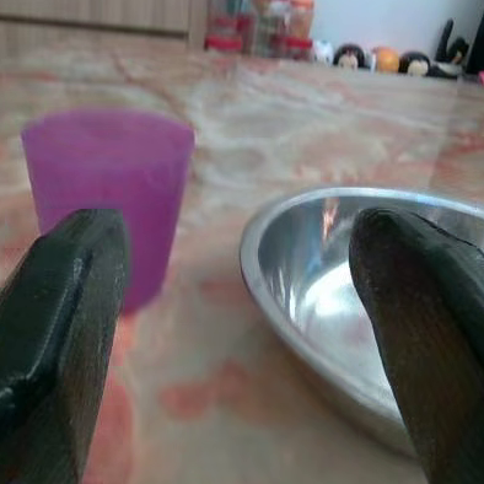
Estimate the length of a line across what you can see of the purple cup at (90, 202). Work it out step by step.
Actual span: about 6.6 cm
Edges: (32, 189), (177, 222)
Apparent span = sqrt((177 - 32)^2 + (222 - 189)^2) = 149 px
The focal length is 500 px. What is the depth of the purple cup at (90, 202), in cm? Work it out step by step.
Distance from the camera = focal length * actual span / apparent span = 500 * 6.6 / 149 = 22.1 cm
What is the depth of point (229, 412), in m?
0.196
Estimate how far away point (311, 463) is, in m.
0.178
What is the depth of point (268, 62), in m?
0.922
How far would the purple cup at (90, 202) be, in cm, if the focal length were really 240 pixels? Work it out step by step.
Distance from the camera = focal length * actual span / apparent span = 240 * 6.6 / 149 = 10.6 cm
